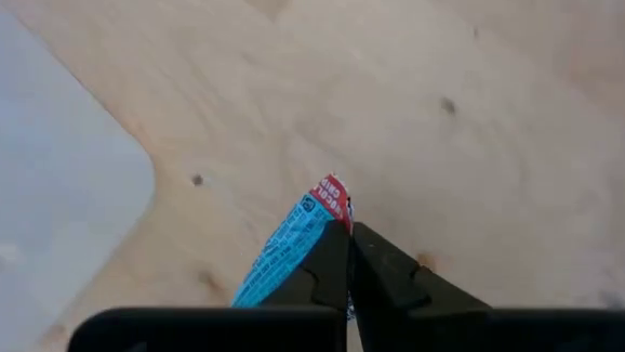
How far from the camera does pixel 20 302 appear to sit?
192 millimetres

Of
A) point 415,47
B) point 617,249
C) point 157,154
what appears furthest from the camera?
point 157,154

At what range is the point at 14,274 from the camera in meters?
0.195

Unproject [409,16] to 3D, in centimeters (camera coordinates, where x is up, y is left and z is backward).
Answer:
(7.3, -4.5, -16.1)

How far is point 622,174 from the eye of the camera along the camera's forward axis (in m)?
0.133

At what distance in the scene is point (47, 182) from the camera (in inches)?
7.83

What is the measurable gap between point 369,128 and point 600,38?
9.9 centimetres

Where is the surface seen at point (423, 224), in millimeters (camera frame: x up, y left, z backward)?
(-21, -47, -148)

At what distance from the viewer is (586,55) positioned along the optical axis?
0.141 meters

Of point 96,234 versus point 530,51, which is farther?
point 96,234

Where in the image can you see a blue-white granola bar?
(286, 247)

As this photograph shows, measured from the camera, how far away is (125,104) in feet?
0.636

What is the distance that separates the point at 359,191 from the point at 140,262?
11.7 cm

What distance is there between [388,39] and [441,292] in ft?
0.429

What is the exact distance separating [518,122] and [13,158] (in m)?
0.271

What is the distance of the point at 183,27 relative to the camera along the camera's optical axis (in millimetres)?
192

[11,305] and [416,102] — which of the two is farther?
[11,305]

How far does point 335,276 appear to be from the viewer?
6.9 centimetres
